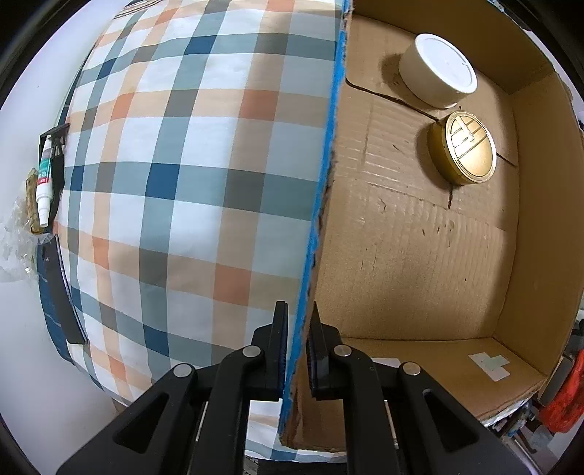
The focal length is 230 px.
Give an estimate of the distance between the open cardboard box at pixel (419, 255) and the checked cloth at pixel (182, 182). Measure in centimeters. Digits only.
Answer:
20.2
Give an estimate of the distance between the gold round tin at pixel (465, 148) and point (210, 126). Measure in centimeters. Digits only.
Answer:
20.9
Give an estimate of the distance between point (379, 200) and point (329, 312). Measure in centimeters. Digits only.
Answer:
9.4
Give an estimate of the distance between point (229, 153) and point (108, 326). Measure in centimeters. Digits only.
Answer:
22.8
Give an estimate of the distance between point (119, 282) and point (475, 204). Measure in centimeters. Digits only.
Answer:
35.5
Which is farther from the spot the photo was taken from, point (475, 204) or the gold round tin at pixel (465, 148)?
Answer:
point (475, 204)
